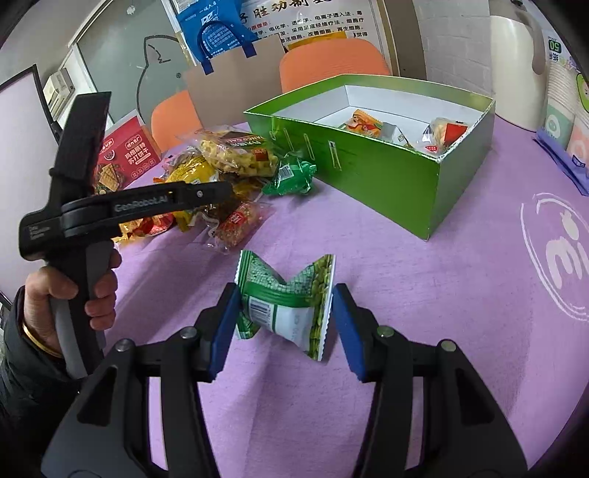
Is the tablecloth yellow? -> No, it's purple.
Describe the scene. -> A gripper's two dark fingers are around a green and white packet on a purple-covered table. Behind it are a pile of colourful packets and an open green box with a few packets inside. A hand on the left holds a black handheld device, and there are orange chairs and a paper bag in the background.
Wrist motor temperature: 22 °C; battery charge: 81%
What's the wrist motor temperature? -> The wrist motor temperature is 22 °C.
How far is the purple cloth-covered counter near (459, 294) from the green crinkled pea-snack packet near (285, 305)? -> 111 millimeters
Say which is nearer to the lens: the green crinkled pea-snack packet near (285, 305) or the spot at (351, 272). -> The green crinkled pea-snack packet near (285, 305)
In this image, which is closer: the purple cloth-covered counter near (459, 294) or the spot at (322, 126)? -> The purple cloth-covered counter near (459, 294)
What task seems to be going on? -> Picking up snack packets, perhaps to put in the box.
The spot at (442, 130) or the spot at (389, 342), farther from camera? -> The spot at (442, 130)
